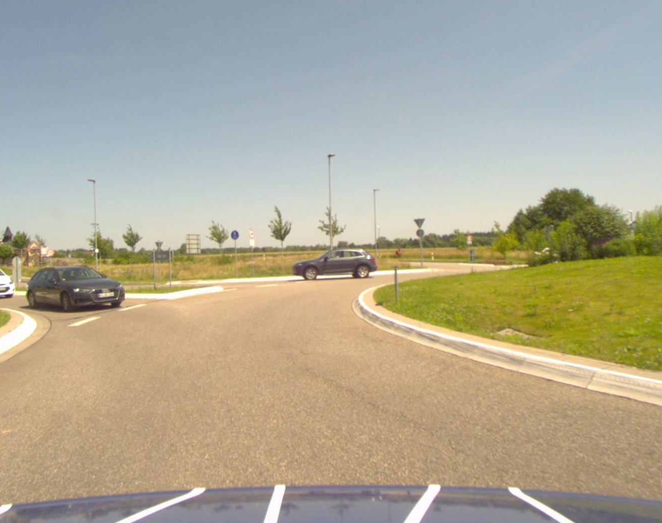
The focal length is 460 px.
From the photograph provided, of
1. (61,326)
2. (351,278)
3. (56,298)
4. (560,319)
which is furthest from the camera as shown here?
(351,278)

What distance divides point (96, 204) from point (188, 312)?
28.4 metres

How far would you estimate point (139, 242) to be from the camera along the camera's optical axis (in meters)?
72.6

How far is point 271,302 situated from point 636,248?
11644 millimetres

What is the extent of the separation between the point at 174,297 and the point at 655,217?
1655cm

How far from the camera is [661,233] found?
565 inches

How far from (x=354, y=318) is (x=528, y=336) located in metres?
3.92

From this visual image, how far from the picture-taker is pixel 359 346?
25.9 feet

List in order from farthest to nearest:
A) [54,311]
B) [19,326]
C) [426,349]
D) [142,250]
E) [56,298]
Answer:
[142,250] > [54,311] > [56,298] > [19,326] > [426,349]

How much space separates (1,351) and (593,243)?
16.8 metres

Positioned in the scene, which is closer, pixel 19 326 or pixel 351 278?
pixel 19 326

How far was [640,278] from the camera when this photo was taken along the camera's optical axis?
10874mm

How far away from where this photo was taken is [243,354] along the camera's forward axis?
7479mm

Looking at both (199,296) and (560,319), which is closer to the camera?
(560,319)

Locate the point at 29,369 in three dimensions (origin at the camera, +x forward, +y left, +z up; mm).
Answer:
(6808, 4854, -1725)

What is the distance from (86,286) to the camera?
13485 millimetres

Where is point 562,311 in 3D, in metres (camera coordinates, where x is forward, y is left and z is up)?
(9.34, -4.35, -0.95)

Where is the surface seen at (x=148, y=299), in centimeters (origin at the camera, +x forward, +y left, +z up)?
(1691, 712, -145)

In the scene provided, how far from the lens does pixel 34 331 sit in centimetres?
1039

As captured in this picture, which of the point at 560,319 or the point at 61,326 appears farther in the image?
the point at 61,326

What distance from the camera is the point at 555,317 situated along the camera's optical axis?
9.15 meters

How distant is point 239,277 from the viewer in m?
31.6

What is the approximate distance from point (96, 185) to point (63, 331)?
30.2 metres
